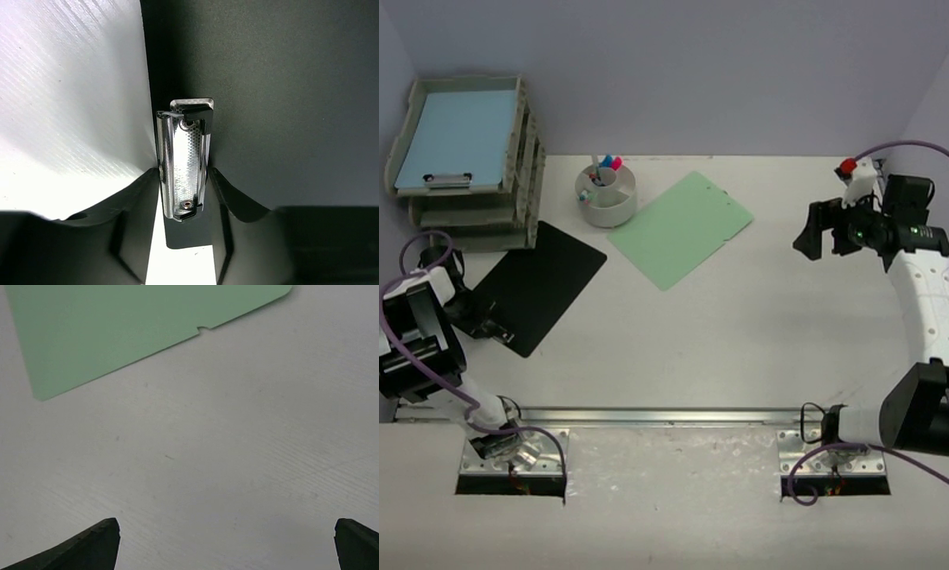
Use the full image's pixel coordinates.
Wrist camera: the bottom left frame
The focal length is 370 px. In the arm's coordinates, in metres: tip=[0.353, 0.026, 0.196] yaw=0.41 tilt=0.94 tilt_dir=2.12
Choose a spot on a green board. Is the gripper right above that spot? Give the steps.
Green board: pixel (143, 310)
Going straight down, the gripper lands at: (267, 513)
Error right in the picture ≈ -0.130 m
Error up in the picture ≈ 0.218 m
Picture right, in the arm's axes = (cos(yaw), sin(yaw)) = (cos(0.41), sin(0.41)) = (0.917, 0.399)
Picture up, in the arm's axes = (-sin(yaw), cos(yaw)) = (-0.399, 0.917)
Move = error right × picture right + error up × picture up = -0.130 × (0.917, 0.399) + 0.218 × (-0.399, 0.917) = (-0.206, 0.148) m
Target = tip + move = (0.353, 0.026) + (-0.206, 0.148) = (0.147, 0.174) m
Distance to move = √((-0.206)² + 0.148²) = 0.254 m
Lined up (within 0.02 m)? 0.254 ≥ 0.02, so no
